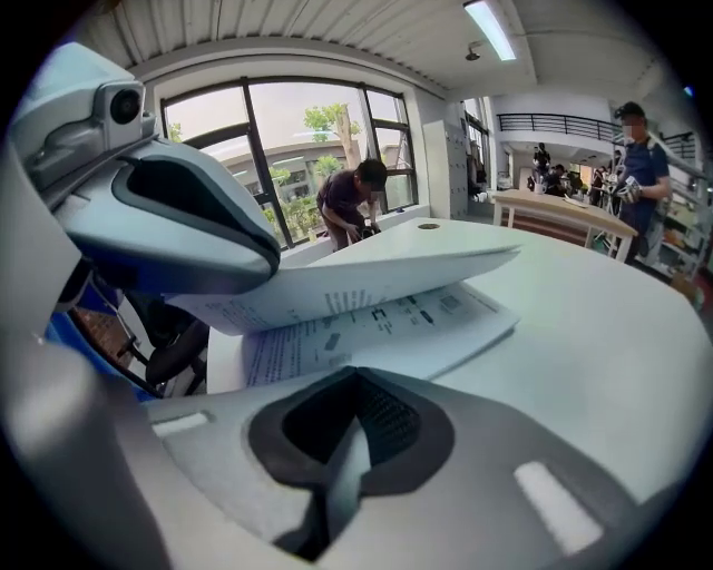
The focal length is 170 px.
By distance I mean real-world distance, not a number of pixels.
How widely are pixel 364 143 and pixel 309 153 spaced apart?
970mm

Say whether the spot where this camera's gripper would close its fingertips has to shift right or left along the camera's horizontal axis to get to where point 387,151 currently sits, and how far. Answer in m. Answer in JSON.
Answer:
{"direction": "right", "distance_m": 0.520}

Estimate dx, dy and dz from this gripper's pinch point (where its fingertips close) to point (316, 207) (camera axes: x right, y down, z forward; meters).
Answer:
(-0.542, -1.115, 2.030)

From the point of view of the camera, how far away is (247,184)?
1520mm

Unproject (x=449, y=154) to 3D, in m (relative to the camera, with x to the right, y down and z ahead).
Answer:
(1.522, -2.166, 2.138)

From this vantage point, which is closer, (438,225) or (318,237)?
(438,225)

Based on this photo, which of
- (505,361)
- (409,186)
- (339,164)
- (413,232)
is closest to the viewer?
(505,361)

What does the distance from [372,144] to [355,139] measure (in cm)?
26.8

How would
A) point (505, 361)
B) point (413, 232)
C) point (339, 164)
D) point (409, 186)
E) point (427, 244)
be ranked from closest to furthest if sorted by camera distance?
point (505, 361) < point (427, 244) < point (413, 232) < point (339, 164) < point (409, 186)

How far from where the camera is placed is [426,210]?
2.873 m

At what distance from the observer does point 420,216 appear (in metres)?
2.843

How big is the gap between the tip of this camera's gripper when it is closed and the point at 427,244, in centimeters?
27.4

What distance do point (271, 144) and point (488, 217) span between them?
3.936 meters

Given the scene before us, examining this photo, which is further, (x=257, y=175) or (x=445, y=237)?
(x=257, y=175)

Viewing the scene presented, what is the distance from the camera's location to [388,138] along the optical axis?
230.3 cm

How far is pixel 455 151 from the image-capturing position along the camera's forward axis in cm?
219.5

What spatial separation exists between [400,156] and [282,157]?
2105 mm

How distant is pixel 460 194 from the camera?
266.4cm

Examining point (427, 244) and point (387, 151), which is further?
point (387, 151)

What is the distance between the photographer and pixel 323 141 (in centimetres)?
182.5

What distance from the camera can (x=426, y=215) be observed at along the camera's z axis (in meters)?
2.922

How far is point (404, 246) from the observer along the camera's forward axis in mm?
312

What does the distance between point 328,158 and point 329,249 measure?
1295mm

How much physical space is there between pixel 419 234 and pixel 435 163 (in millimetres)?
3051

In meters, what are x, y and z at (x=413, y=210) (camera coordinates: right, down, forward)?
(0.984, -1.294, 2.693)

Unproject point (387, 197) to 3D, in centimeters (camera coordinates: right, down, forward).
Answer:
(52.7, -154.8, 273.3)
